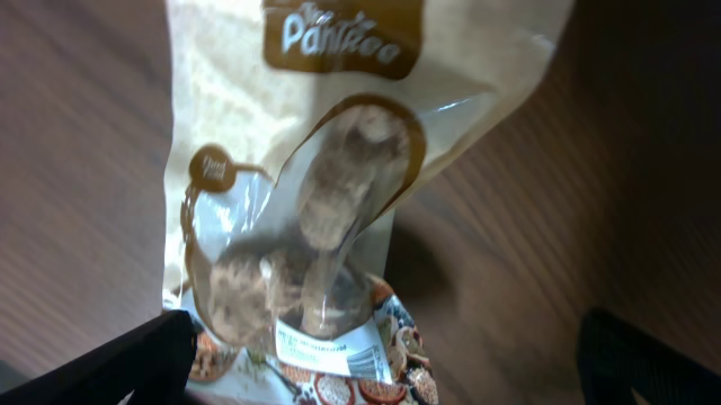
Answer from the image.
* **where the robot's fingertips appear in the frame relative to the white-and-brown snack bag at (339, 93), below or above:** below
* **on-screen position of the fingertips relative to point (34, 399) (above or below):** above
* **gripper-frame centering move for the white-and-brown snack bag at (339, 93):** 0.3 inches left, 1.9 inches up
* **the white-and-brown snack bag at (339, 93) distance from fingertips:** 3.5 inches
